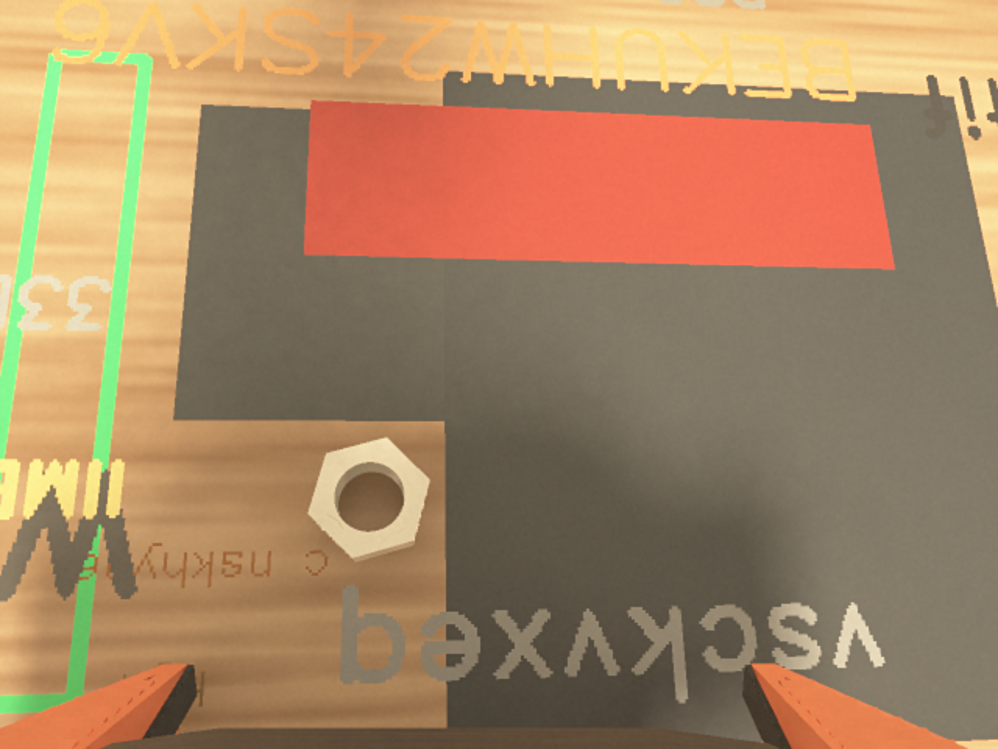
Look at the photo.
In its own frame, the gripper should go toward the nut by 1.8 cm to the left and 2.6 cm up.
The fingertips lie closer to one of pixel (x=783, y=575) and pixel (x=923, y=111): pixel (x=783, y=575).
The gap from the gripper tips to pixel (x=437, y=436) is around 3.8 cm.
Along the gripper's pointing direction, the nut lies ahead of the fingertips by 1.5 cm.
